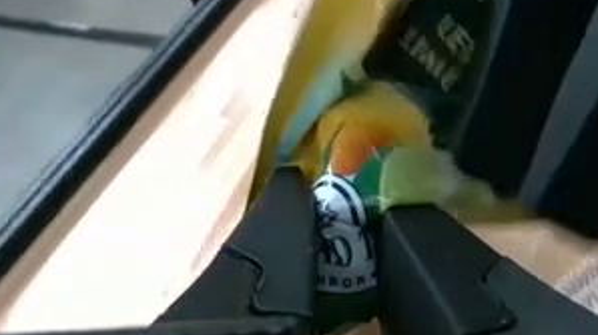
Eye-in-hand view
Q1. What's the camera depth reading for the spot at x=448, y=15? Give it in inches.
A1. Approximately 3.8 in

Q2. Check whether the distance from the camera to the spot at x=45, y=63 is below 210 in.
A2. Yes

Q3. Let me know the depth of the spot at x=265, y=223. Give it in inches.
A3. Approximately 3.3 in

Q4. Answer this for the image: the spot at x=568, y=183 closer to the camera than the spot at x=75, y=297?
A4. Yes

Q5. The spot at x=3, y=329 — depth? Give it in inches.
A5. Approximately 16.9 in

Q6. How far away does the spot at x=47, y=271 sit from the point where this was shot? Give it in inches.
A6. Approximately 17.3 in

